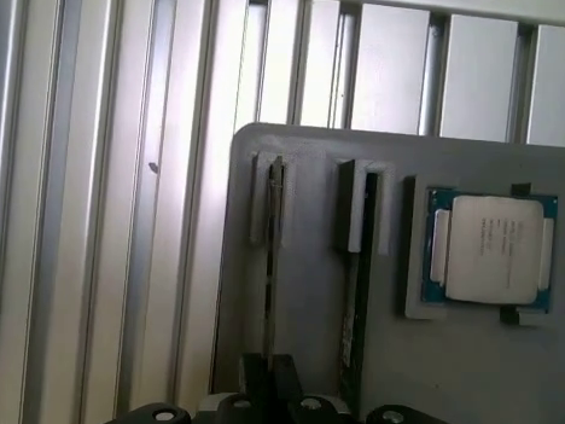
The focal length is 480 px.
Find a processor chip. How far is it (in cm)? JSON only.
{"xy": [493, 245], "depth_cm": 19.5}
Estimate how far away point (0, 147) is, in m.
0.209
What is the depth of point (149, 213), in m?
0.213
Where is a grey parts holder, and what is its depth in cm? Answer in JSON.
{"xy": [308, 289], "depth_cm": 20.6}
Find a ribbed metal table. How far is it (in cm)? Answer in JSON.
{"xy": [83, 230], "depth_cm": 21.1}
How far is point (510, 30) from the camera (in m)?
0.215
